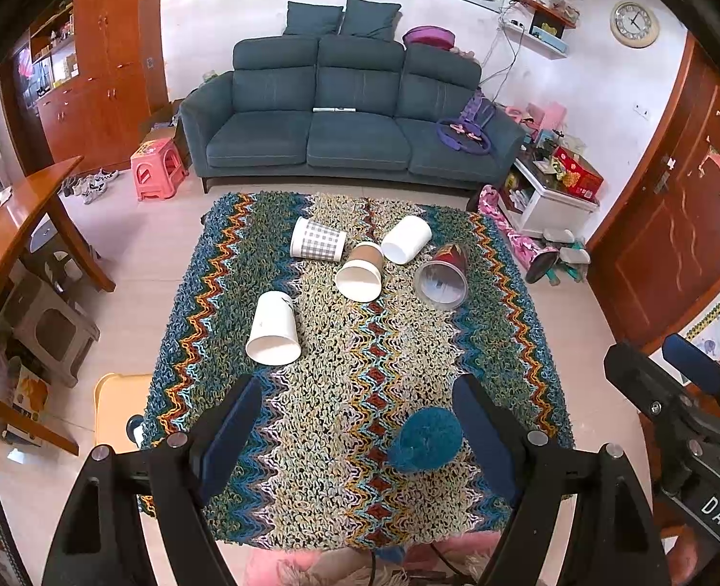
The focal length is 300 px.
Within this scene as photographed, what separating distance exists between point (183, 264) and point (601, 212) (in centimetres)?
248.5

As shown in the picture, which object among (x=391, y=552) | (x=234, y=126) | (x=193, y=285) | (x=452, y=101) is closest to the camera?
(x=391, y=552)

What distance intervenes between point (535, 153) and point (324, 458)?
2275 mm

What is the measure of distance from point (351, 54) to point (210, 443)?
6.834ft

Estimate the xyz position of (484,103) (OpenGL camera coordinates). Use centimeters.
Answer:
(85.6, 130.1, -159.7)

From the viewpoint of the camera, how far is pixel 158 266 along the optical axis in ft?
4.019

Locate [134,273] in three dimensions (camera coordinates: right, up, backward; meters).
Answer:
(-1.139, 0.109, -1.180)

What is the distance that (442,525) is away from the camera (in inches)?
10.77

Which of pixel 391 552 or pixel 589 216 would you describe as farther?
pixel 589 216

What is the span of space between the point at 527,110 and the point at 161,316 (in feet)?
9.551

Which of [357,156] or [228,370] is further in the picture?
[357,156]

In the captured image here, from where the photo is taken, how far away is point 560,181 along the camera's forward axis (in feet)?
4.858

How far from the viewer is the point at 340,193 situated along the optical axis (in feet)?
5.170

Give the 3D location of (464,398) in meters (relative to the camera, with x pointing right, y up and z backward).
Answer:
(0.037, -0.037, -0.096)

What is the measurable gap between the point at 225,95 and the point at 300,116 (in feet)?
1.721

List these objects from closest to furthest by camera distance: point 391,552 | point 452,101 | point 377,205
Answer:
point 391,552, point 377,205, point 452,101

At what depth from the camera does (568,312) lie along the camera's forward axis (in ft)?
4.621

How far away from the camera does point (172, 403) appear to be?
1.052 feet

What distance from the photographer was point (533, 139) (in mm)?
1825

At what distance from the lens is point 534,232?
1.618 meters

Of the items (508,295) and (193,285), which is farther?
(508,295)

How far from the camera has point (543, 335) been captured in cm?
47.5

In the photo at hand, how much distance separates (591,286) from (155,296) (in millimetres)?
2561
